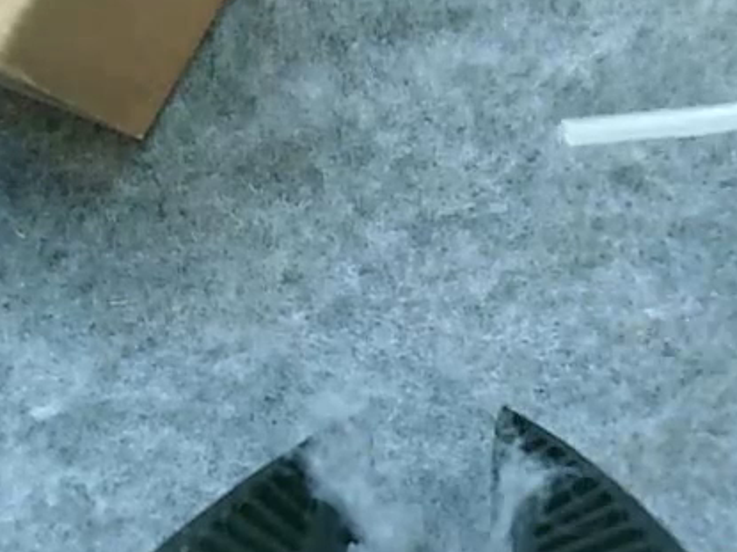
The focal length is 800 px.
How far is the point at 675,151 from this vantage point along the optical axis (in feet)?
0.426

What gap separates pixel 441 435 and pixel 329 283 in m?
0.032

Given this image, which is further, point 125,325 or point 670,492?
point 125,325

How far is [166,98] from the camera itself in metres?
0.148

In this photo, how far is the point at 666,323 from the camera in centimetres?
12.7

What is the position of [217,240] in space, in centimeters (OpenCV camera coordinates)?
(-2.7, -0.6, 14.4)

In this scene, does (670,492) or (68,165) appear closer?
(670,492)

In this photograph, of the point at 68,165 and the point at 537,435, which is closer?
the point at 537,435

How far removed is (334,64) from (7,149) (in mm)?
64

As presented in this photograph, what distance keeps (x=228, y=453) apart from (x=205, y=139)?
56 mm

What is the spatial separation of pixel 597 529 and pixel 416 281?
2.07 inches

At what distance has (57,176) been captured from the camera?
0.152 m

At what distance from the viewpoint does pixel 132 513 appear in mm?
141

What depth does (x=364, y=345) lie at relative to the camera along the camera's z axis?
0.136m

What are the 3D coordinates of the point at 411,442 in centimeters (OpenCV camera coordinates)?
(0.7, 2.8, 13.3)

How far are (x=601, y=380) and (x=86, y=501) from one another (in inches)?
3.62

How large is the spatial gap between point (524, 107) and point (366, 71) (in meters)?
0.028

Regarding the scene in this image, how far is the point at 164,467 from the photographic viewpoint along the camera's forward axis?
14.1cm

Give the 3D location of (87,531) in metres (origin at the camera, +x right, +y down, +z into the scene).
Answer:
(-0.050, 0.045, 0.142)

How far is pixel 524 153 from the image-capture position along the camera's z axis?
135 millimetres

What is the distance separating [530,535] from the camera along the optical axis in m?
0.101
